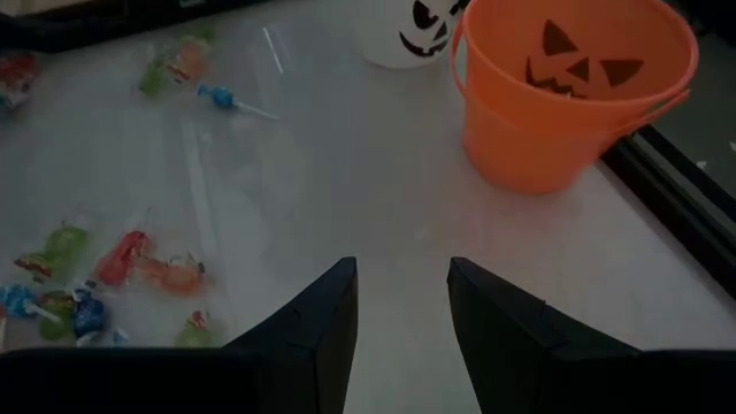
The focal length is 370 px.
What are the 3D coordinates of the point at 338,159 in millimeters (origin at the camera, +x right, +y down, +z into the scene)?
(-30, -45, 348)

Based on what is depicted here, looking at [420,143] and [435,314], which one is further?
[420,143]

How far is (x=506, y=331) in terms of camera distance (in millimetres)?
70

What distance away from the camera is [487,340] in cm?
7.9

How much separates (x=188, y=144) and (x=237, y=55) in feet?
0.447

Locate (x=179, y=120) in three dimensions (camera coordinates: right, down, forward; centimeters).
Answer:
(-19.6, -9.0, 38.3)

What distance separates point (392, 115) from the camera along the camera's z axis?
375mm

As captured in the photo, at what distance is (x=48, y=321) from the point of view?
0.882ft

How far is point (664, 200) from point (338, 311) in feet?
1.071

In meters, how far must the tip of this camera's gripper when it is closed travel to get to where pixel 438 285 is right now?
0.180

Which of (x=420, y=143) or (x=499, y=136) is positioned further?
(x=420, y=143)

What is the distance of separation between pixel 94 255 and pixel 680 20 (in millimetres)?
465

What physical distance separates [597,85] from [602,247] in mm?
137

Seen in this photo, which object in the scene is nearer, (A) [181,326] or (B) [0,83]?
(A) [181,326]

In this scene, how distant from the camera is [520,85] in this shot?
21.9cm

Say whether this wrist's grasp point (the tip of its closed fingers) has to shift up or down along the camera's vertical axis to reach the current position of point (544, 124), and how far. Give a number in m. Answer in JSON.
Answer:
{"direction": "up", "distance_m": 0.070}

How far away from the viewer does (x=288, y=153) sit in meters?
0.353

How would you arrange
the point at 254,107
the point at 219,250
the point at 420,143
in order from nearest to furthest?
the point at 219,250 < the point at 420,143 < the point at 254,107

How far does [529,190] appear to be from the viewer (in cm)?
31.1

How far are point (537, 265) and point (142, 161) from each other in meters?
0.364

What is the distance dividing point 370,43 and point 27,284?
0.369 m

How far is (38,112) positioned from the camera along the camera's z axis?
39.7cm

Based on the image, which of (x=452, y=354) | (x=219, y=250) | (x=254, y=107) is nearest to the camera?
(x=452, y=354)

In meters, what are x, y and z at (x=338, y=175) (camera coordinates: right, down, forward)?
(-0.029, -0.030, 0.338)

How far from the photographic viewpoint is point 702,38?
172.8 centimetres

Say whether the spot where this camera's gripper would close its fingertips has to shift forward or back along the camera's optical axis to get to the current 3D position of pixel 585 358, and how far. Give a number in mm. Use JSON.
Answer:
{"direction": "back", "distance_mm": 59}

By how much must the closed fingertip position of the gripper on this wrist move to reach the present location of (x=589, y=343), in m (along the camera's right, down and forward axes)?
(0.024, 0.003, -0.050)
